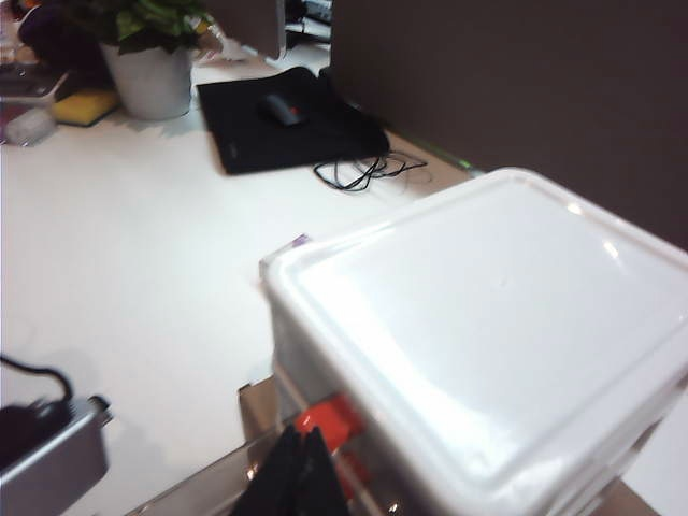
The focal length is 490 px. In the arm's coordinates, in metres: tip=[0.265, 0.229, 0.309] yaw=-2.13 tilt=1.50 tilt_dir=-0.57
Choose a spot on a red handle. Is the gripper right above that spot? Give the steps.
Red handle: pixel (328, 418)
Where the gripper would land: below the picture
Error right in the picture ~ 0.006 m
Error up in the picture ~ 0.054 m
Picture right, in the arm's axes = (cos(yaw), sin(yaw)) = (cos(-2.13), sin(-2.13)) = (-0.531, -0.848)
Picture up, in the arm's axes = (-sin(yaw), cos(yaw)) = (0.848, -0.531)
Move = error right * picture right + error up * picture up = 0.006 * (-0.531, -0.848) + 0.054 * (0.848, -0.531) = (0.043, -0.034) m
Target = tip + move = (0.265, 0.229) + (0.043, -0.034) = (0.308, 0.195) m
Length of the move = sqrt(0.043**2 + (-0.034)**2) = 0.055 m
Lined up (within 0.02 m)? 0.055 >= 0.02, so no
